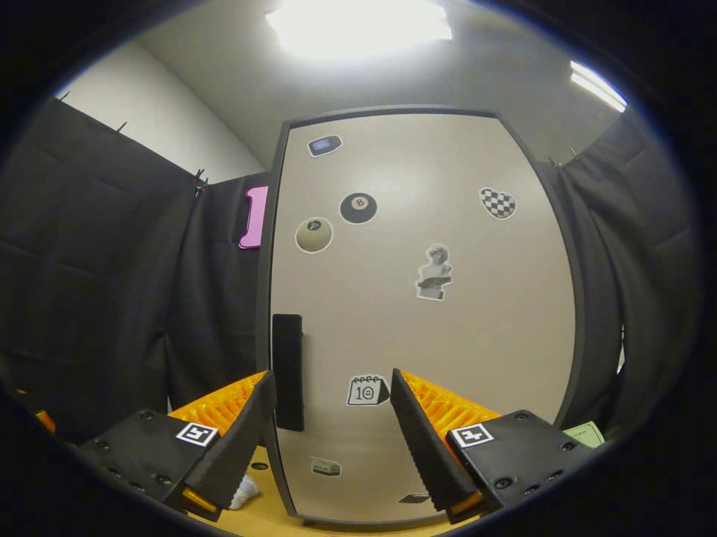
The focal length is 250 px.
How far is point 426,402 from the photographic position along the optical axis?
10.4 cm

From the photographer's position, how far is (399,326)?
229 mm

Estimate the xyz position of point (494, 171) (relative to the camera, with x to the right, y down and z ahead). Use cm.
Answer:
(18.4, -14.5, 25.6)

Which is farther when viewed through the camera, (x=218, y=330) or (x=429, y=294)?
(x=218, y=330)

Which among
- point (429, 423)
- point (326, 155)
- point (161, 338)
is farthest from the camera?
point (161, 338)

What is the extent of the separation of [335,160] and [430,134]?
151 mm

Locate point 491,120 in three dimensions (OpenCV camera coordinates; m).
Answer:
(0.235, -0.285, 0.281)

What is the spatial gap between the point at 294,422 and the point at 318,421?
0.034m

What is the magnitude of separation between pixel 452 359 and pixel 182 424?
0.755 feet

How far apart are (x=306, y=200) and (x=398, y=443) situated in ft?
1.153

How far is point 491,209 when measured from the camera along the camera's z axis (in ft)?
0.800

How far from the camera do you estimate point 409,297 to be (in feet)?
0.773

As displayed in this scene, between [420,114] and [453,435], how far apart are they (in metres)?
0.442

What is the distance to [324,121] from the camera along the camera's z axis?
337 mm

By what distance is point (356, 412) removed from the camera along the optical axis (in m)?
0.210

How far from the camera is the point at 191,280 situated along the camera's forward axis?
0.872 m

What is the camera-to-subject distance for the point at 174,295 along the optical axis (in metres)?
0.846

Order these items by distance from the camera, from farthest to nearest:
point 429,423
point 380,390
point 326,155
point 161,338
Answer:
1. point 161,338
2. point 326,155
3. point 380,390
4. point 429,423

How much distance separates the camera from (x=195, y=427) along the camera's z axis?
0.180 ft

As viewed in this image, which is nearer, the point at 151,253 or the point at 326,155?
the point at 326,155

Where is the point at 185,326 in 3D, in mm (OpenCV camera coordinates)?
(-736, 282, 792)

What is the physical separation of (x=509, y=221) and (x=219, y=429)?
324mm

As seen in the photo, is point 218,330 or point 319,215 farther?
point 218,330
